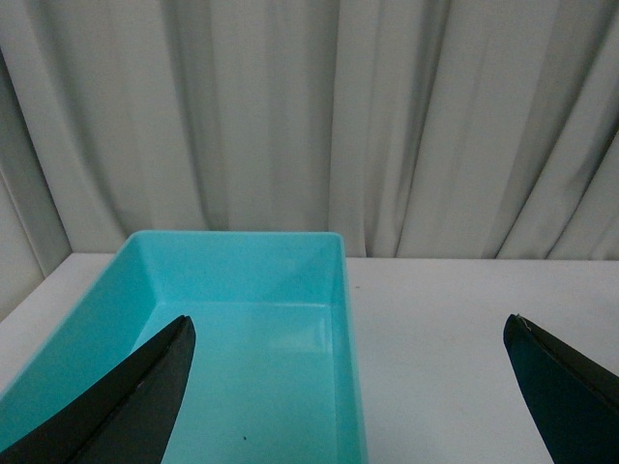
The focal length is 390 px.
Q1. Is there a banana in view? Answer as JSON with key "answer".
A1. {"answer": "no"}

Q2. Fingertips to the turquoise bin at (x=343, y=301), what's the distance?
A2. about 24.7 cm

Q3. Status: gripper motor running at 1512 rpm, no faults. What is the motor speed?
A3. 1512 rpm

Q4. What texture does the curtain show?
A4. Soft vertical folds

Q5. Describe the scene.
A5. A turquoise bin sits on the left side of a white tabletop, with a pale grey curtain hanging behind it. Two dark gripper fingers reach in from the lower left and lower right. The rest of the table in view looks clear.

